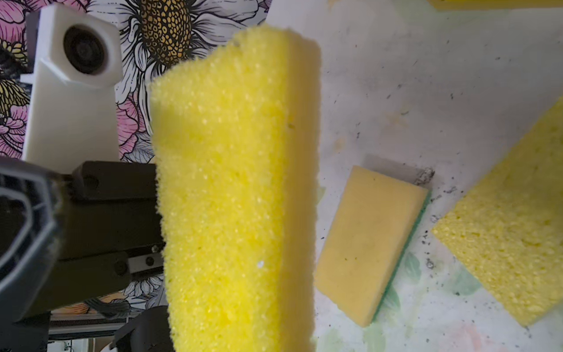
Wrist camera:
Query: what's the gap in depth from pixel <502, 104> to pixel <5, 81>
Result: 7.8 inches.
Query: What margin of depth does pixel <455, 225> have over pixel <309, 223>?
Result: 4.7 inches.
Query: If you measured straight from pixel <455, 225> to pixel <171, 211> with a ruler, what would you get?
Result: 7.4 inches.
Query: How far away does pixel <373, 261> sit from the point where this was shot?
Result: 9.5 inches.
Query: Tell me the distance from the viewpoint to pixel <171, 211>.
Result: 4.7 inches.
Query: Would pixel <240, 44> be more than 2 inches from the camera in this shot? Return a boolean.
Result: True
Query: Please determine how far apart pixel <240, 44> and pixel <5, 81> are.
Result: 19.5 inches.
